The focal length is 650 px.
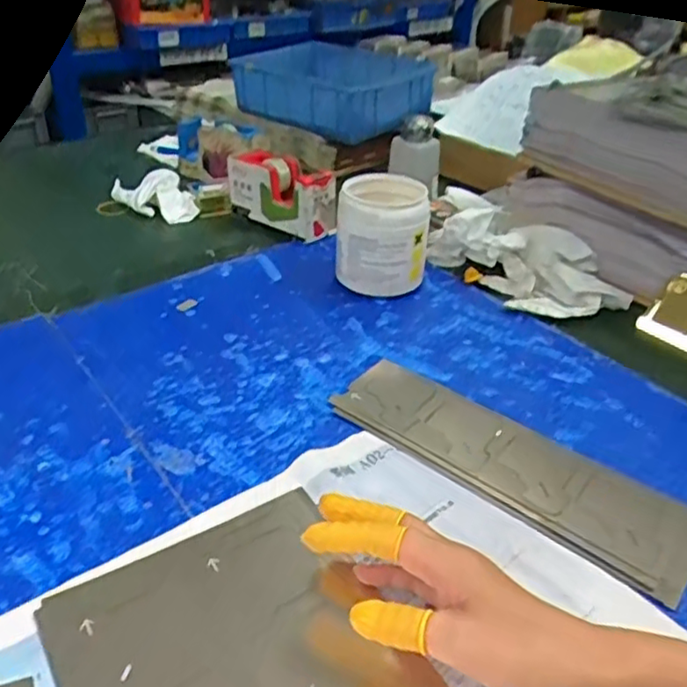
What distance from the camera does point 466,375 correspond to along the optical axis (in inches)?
22.81

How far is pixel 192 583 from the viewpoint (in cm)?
39.6

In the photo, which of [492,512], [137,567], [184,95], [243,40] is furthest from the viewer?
[243,40]

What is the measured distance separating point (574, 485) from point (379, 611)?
8.29 inches

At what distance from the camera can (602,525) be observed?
0.443 m

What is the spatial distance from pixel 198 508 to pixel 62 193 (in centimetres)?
60.9

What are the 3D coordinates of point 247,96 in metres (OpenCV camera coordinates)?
(-0.147, -0.379, 0.993)

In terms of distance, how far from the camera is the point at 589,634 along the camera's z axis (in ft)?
1.029

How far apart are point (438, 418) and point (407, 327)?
0.135 meters

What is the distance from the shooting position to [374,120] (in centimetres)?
92.0

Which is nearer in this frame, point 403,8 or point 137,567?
point 137,567

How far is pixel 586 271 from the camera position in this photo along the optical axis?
0.697m

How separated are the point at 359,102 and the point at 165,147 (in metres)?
0.324

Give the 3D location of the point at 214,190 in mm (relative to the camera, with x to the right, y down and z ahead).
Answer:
(-169, -201, 850)

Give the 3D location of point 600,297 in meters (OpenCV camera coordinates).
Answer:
(0.261, -0.047, 0.658)

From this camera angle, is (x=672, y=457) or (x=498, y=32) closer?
(x=672, y=457)

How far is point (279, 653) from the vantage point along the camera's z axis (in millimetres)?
365

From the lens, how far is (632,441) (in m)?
0.519

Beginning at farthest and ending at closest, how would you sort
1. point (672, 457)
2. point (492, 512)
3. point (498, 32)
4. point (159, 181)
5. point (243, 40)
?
point (498, 32) > point (243, 40) > point (159, 181) > point (672, 457) > point (492, 512)

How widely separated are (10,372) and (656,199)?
63.0cm

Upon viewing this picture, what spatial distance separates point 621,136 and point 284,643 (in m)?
0.547

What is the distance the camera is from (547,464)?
19.29 inches
